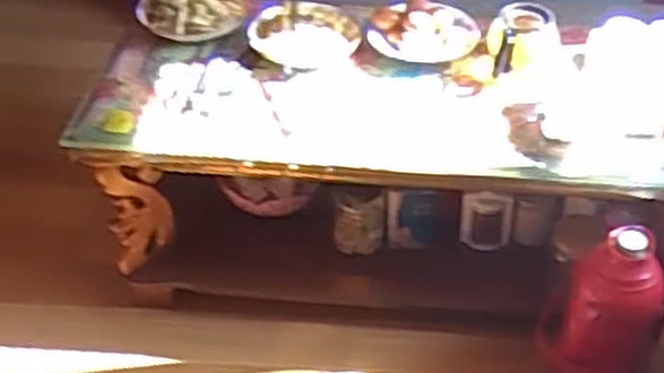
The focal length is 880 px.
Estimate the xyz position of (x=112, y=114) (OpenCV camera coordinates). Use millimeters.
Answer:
(-379, -123, 1606)

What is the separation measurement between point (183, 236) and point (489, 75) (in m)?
0.717

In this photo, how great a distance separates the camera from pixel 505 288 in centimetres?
168.6

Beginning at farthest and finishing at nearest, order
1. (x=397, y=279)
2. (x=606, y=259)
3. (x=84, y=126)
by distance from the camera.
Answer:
(x=397, y=279), (x=84, y=126), (x=606, y=259)

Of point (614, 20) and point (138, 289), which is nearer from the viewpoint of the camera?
point (614, 20)

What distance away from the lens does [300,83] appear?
1.656m

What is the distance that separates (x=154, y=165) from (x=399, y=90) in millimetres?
462

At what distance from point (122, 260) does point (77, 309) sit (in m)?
0.155

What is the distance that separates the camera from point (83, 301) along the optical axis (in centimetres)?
185.6

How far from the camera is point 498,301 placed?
166.9 cm

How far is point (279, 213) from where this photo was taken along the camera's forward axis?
185.8 cm

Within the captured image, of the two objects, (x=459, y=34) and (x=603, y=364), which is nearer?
(x=603, y=364)

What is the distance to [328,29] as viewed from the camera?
1687 mm

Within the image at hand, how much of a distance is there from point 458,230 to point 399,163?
338 mm

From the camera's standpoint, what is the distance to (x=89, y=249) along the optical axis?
198.0cm

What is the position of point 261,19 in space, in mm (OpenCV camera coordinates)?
(-132, -322, 1759)

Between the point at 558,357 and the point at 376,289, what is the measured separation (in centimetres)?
41.1

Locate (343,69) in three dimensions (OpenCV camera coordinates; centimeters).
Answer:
(2.4, -22.2, 169.9)

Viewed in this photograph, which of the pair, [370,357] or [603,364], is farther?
[370,357]

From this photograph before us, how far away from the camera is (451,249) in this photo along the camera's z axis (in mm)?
1788

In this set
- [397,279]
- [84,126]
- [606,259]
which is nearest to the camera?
[606,259]

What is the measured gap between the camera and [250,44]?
1757 millimetres

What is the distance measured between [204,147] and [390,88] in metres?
0.356
